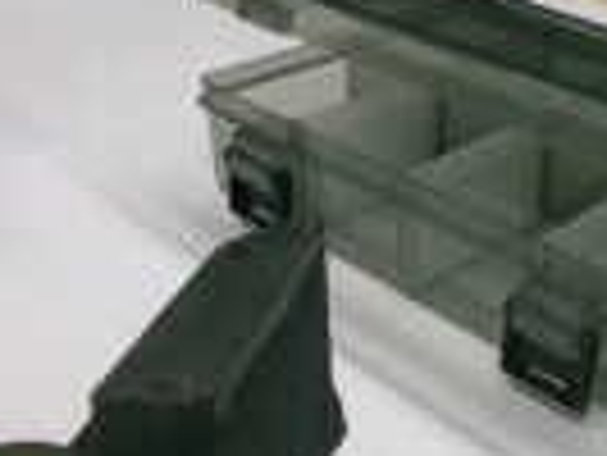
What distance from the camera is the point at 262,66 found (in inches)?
13.96

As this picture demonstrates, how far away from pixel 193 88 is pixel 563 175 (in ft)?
0.606

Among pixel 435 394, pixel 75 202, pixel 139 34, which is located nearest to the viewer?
pixel 435 394

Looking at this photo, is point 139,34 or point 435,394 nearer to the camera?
point 435,394

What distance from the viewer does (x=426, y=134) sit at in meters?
0.349

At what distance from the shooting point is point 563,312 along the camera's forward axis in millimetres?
234

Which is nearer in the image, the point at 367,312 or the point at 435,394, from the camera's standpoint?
the point at 435,394

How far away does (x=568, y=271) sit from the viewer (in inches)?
9.25

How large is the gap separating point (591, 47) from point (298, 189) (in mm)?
132

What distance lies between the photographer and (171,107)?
0.425 metres

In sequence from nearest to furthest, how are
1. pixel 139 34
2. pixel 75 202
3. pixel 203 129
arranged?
1. pixel 75 202
2. pixel 203 129
3. pixel 139 34

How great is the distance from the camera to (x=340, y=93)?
15.03 inches

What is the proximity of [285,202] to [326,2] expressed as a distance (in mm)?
63

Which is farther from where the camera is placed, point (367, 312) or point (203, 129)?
point (203, 129)

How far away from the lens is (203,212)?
0.348 metres

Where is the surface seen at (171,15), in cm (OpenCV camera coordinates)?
(-6.3, -10.6, 51.9)

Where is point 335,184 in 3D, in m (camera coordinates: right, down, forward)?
(0.010, -0.013, 0.300)

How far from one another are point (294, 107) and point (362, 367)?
12.8cm

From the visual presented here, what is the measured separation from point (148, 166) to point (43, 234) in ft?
0.174

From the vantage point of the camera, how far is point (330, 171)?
0.970 feet

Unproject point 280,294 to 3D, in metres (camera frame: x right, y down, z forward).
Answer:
(-0.002, 0.005, 0.085)

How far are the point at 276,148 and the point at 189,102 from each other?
125 millimetres

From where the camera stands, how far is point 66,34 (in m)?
0.500
